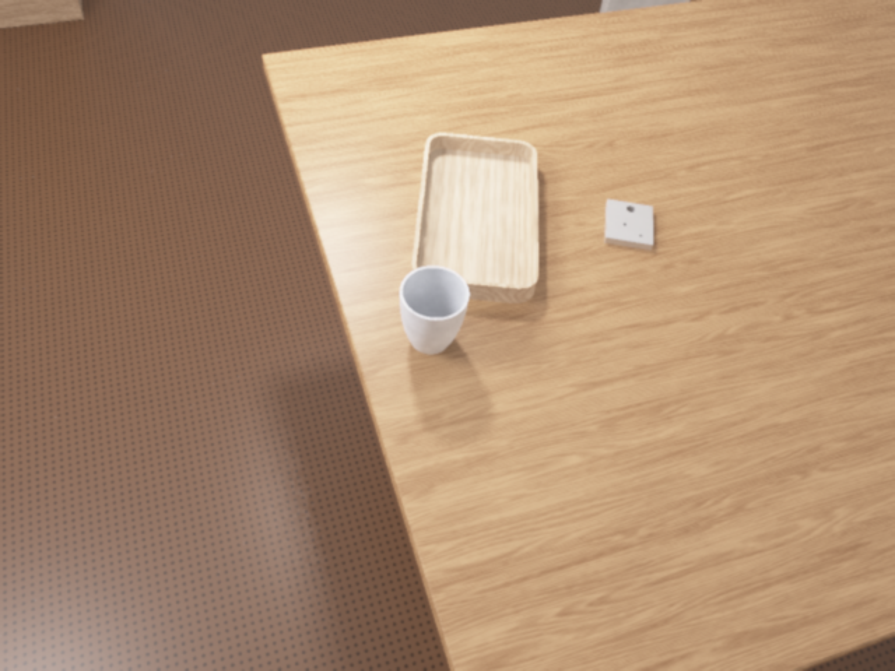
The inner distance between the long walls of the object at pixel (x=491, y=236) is 151 millimeters.
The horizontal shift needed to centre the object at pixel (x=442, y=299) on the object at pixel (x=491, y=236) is 213 millimeters.
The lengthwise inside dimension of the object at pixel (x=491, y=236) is 269 millimeters.
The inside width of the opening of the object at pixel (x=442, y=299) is 74 millimeters.
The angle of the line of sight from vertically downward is 36 deg.
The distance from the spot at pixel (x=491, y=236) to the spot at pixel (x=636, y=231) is 203 millimeters.
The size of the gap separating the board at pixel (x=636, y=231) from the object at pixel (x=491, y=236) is 98 millimeters.
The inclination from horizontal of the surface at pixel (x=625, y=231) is 1 deg.
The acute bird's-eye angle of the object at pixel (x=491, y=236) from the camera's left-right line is 87 deg.
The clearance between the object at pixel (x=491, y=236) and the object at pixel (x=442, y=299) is 32 millimeters.
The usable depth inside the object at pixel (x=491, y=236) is 25 millimeters.
